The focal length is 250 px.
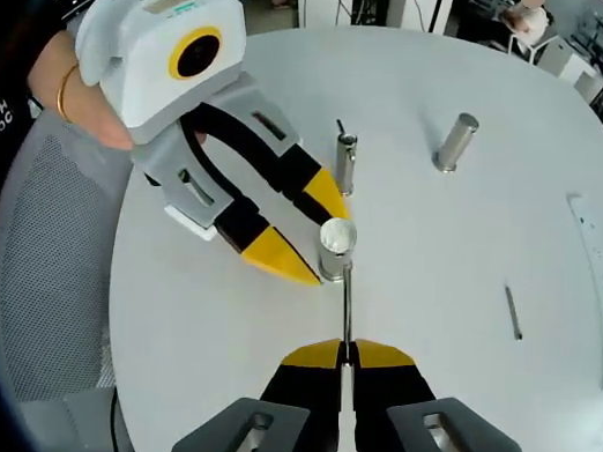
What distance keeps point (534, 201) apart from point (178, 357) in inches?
15.48

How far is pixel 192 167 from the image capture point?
0.386 feet

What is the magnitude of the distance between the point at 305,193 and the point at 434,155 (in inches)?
6.41

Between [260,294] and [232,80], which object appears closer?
[232,80]

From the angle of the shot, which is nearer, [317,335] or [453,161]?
[317,335]

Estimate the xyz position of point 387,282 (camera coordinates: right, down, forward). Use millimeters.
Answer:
(64, 43, 173)

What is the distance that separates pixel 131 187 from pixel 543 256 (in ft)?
1.54

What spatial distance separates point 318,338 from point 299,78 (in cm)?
30.6

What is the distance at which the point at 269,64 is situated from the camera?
31.3cm

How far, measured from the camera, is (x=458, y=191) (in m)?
0.20

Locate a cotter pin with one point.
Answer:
(345, 301)

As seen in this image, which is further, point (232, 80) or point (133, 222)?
point (133, 222)

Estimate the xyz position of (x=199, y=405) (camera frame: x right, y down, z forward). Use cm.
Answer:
(-8.9, 14.2, 14.7)

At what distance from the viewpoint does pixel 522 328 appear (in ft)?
0.45

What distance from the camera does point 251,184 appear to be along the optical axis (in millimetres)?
222

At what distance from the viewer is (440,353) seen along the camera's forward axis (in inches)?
5.72

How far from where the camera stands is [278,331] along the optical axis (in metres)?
0.17

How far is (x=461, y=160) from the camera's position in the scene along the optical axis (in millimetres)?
212
